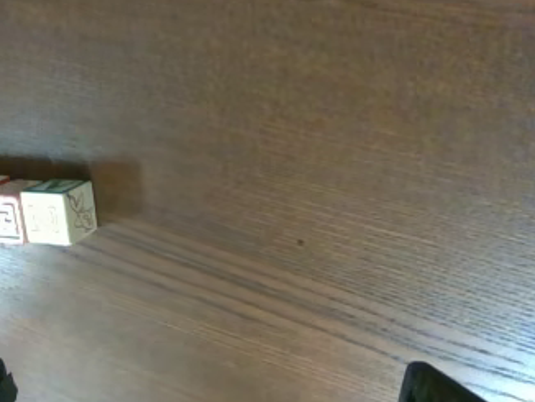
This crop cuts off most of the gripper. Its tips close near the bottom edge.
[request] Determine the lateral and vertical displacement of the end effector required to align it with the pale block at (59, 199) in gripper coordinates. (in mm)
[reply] left: 78 / down: 52
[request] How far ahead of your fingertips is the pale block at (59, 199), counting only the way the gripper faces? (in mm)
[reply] 188
